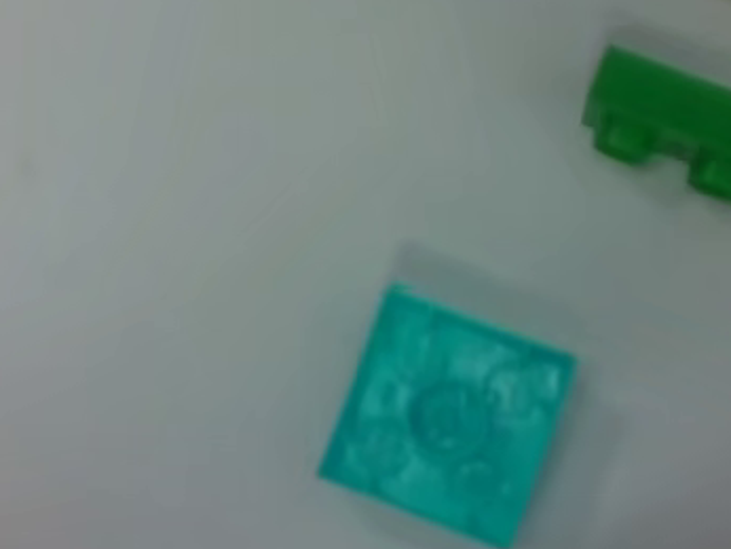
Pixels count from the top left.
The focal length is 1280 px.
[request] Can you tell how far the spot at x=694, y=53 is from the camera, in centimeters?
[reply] 21.3 cm
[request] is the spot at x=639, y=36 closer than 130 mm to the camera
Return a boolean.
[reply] false
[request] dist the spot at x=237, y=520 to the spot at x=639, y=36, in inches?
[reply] 4.1 in
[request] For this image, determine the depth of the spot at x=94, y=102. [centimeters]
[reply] 22.1 cm
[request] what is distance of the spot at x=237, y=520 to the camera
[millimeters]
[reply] 207 mm
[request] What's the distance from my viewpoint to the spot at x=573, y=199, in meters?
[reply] 0.210 m
